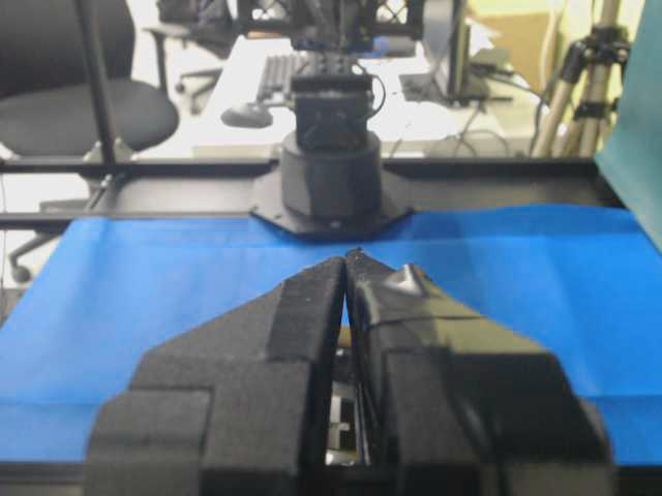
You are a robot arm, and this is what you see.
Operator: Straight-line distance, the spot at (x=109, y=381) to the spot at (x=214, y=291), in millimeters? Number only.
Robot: 156
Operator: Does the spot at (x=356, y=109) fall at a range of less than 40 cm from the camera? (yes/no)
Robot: no
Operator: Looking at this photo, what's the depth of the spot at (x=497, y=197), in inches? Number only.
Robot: 34.9
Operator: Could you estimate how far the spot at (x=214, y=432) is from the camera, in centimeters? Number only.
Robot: 7.8
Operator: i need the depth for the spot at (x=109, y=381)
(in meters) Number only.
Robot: 0.568
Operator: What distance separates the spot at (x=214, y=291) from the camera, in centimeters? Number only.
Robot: 68.9
